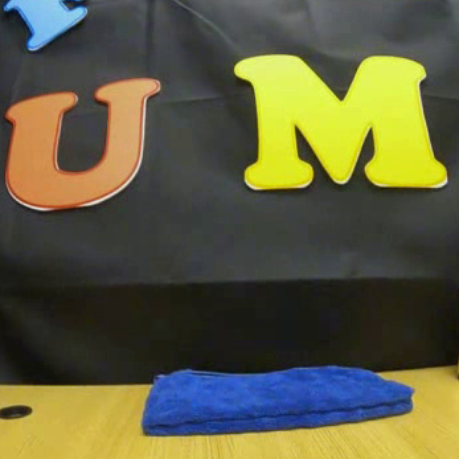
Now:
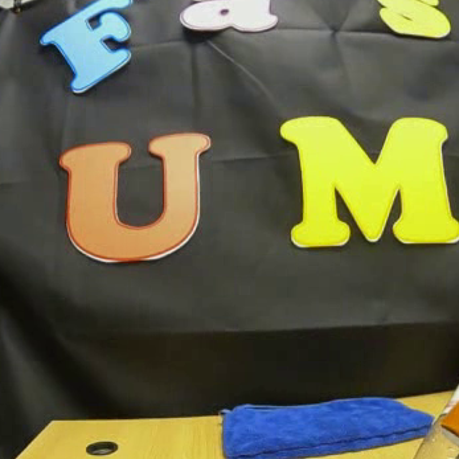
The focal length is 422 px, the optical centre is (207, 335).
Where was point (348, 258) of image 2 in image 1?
[312, 203]
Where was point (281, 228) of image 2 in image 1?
[234, 169]
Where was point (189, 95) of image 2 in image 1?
[142, 44]
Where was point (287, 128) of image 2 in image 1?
[242, 67]
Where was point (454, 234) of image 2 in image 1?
[438, 178]
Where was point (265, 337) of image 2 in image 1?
[211, 292]
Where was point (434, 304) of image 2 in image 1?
[416, 258]
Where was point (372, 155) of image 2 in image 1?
[338, 92]
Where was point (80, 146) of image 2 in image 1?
[27, 98]
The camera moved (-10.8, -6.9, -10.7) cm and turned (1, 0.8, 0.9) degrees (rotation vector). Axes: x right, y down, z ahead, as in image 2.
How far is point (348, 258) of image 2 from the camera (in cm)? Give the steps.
Same point in image 1: (312, 203)
Lens distortion: too large to triangulate
Estimated depth ≈ 73.5 cm
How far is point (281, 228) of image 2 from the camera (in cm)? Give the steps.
Same point in image 1: (234, 169)
Lens distortion: too large to triangulate
Estimated depth ≈ 74.6 cm
